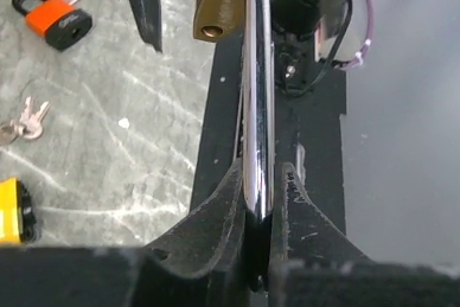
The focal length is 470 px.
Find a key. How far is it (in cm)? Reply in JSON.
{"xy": [2, 134], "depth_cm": 38.3}
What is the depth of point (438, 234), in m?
0.505
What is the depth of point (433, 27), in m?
0.701
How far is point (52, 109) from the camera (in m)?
0.411
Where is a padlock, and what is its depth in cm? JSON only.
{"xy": [61, 24], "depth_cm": 43.0}
